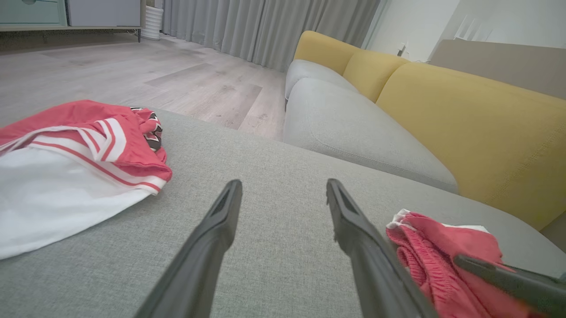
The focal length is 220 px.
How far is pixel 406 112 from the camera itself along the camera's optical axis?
1.20 meters

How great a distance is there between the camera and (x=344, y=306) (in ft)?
0.65

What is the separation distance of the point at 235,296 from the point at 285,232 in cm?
8.6

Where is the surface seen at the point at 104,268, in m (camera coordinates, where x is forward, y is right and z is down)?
(0.166, -0.143, 0.079)

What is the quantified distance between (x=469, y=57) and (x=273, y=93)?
1566mm

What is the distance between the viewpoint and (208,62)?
2.54m

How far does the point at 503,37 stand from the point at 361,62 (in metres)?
1.05

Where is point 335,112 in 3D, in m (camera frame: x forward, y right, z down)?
(0.837, 0.200, -0.220)

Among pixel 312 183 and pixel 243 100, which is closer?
pixel 312 183

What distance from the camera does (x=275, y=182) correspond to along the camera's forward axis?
1.029 feet

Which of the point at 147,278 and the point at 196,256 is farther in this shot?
the point at 147,278

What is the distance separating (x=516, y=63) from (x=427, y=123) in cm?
52.2

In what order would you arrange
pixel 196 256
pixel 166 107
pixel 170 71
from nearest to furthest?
pixel 196 256 < pixel 166 107 < pixel 170 71

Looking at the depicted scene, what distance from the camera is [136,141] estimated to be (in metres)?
0.24

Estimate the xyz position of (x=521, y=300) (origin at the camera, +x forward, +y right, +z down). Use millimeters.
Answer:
(173, 206, 115)

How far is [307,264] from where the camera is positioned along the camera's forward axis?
0.721 feet

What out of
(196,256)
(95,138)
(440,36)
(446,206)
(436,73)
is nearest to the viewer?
(196,256)

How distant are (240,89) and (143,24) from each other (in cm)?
152.0

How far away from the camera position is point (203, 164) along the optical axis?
0.999ft

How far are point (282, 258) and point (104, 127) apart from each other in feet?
0.78

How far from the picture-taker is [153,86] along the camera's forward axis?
1461 mm

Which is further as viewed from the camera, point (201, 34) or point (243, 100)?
point (201, 34)

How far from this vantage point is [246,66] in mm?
2946
